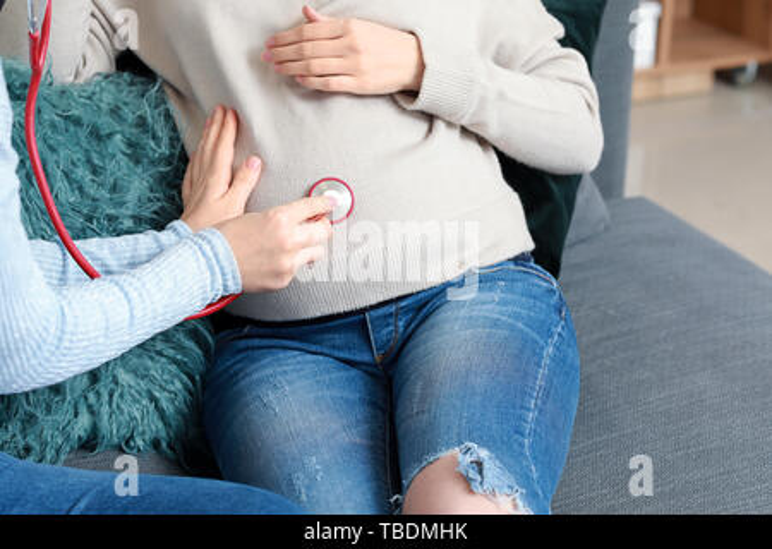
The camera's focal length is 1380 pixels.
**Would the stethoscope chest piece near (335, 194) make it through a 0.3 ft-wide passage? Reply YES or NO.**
YES.

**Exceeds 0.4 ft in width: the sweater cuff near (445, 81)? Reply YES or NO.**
NO.

